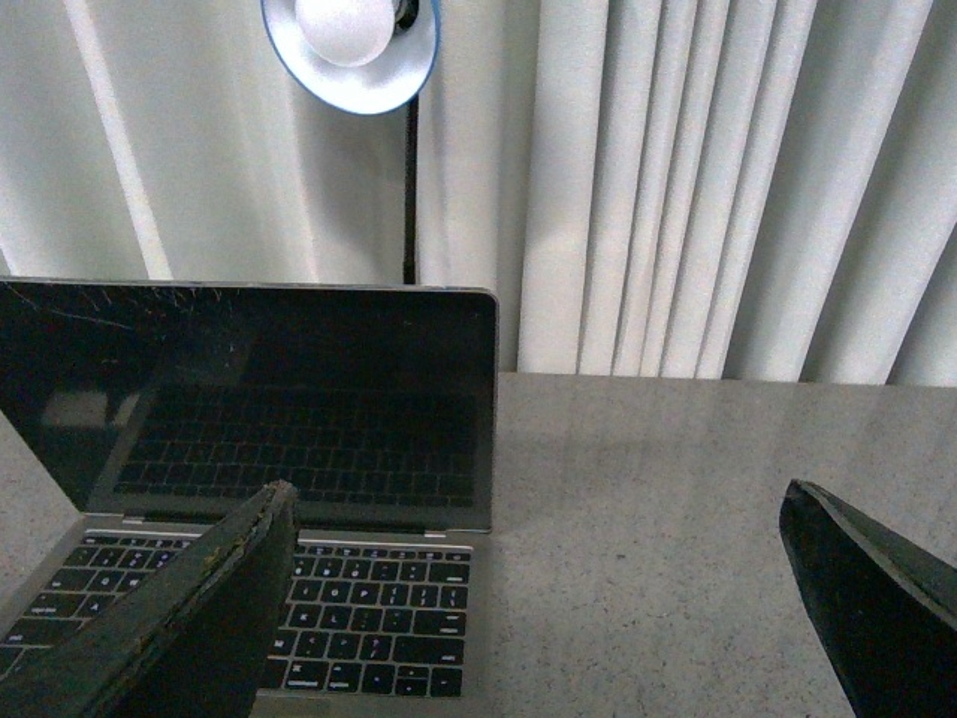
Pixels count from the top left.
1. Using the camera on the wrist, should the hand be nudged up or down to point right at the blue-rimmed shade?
Up
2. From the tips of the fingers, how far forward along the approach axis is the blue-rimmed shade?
Approx. 14.2 inches
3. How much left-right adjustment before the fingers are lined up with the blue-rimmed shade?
3.4 inches left
